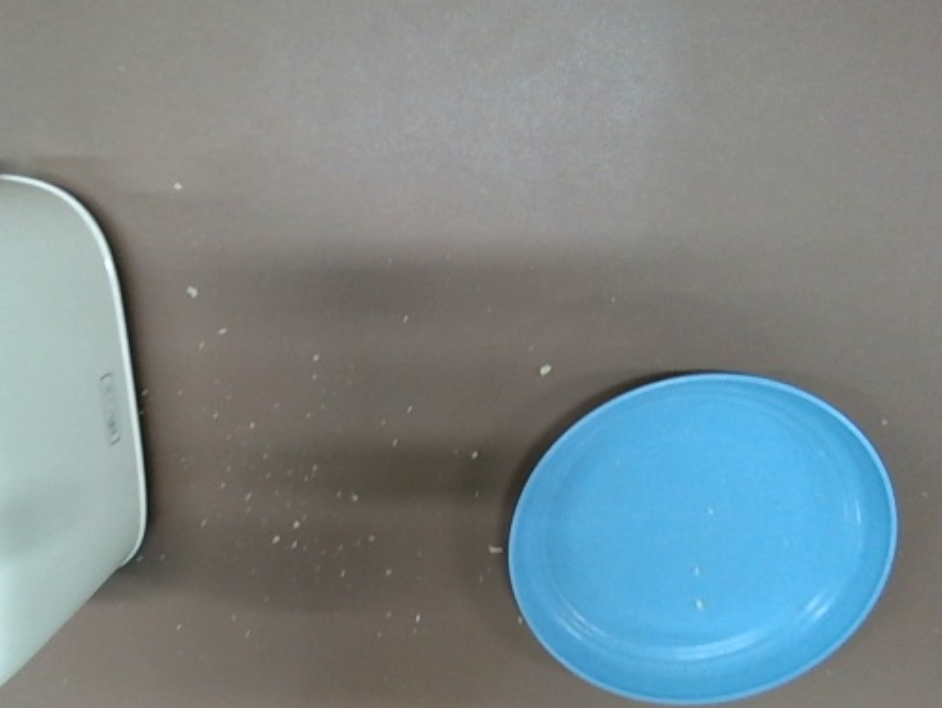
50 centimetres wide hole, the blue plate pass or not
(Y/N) Y
